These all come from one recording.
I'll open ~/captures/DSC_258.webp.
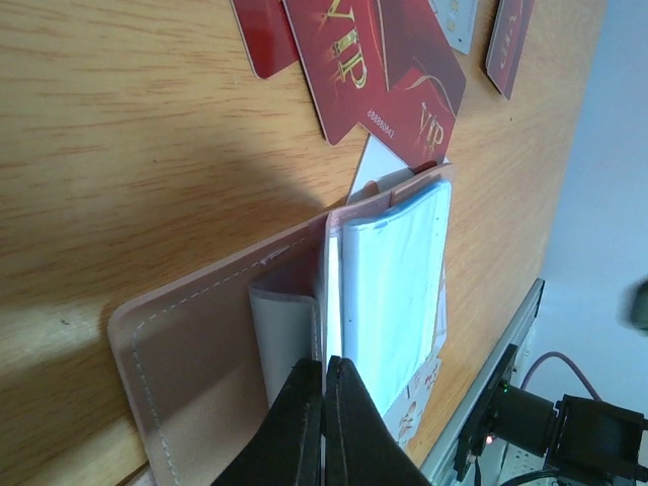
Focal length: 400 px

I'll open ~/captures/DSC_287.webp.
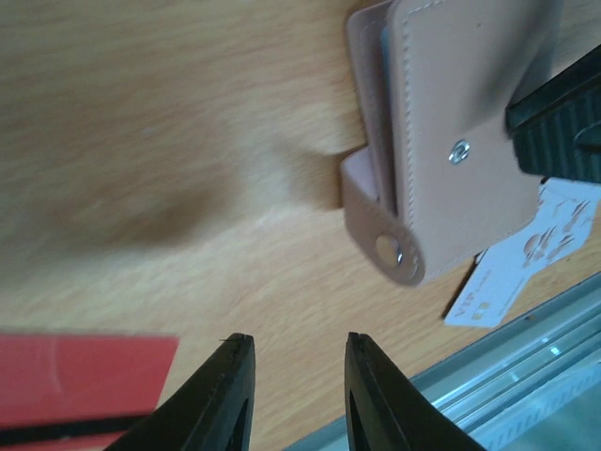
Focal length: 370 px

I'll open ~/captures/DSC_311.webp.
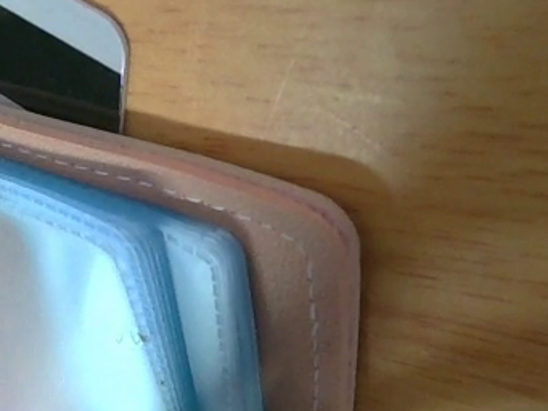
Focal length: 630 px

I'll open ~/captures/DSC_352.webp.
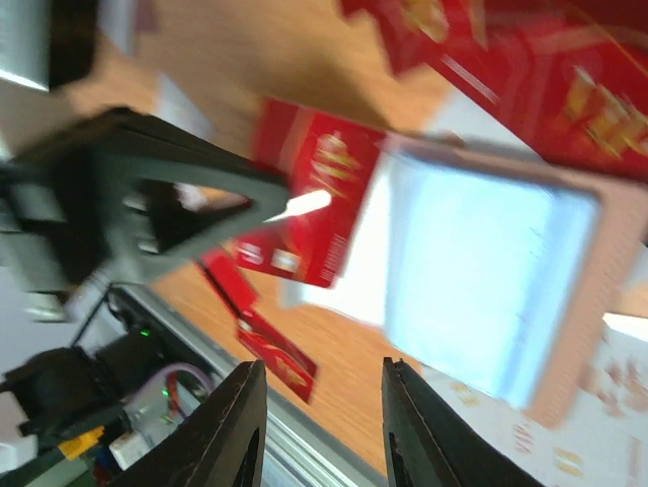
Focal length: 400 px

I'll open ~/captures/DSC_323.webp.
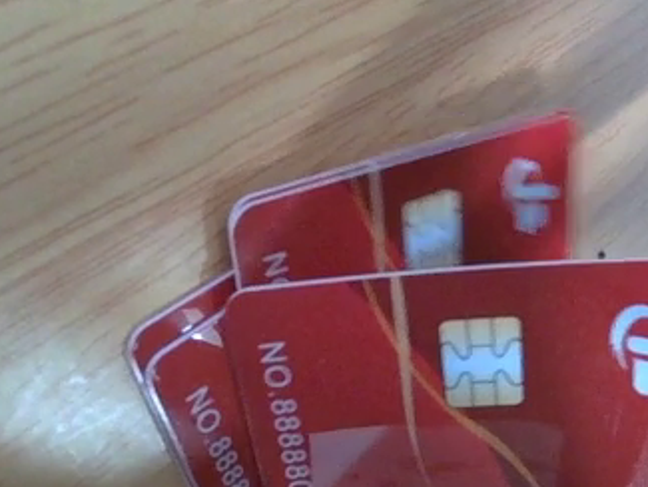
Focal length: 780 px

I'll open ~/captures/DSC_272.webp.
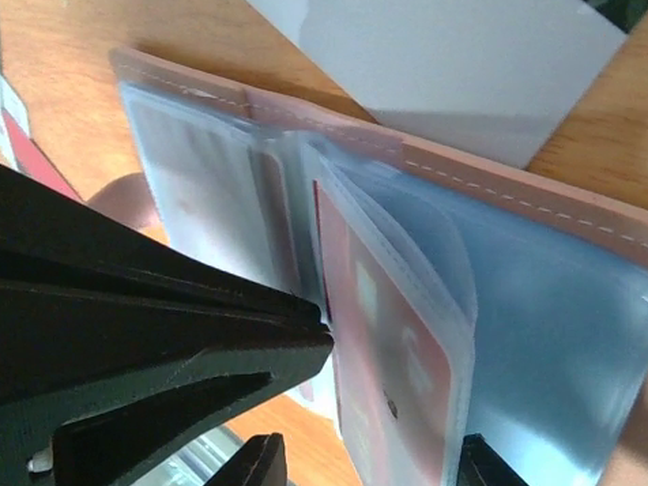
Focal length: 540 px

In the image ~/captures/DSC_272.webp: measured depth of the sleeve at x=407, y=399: 8.8 cm.
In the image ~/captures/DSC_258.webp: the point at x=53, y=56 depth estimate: 5.9 cm.
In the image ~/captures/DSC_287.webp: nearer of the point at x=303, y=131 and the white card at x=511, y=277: The point at x=303, y=131.
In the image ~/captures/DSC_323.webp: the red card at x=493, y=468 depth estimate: 8.4 cm.
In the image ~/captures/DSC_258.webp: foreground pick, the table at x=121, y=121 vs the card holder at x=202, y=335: The table.
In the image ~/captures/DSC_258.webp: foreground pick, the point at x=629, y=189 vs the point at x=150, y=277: The point at x=150, y=277.
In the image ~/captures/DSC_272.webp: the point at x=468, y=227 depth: 8.2 cm.
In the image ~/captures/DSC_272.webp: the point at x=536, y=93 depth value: 7.3 cm.
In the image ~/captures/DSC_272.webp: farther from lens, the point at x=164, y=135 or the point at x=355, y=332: The point at x=164, y=135.
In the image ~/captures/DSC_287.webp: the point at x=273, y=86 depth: 10.6 cm.
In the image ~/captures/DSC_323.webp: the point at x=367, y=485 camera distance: 8.8 cm.
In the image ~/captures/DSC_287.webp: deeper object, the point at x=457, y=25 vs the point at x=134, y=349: The point at x=134, y=349.
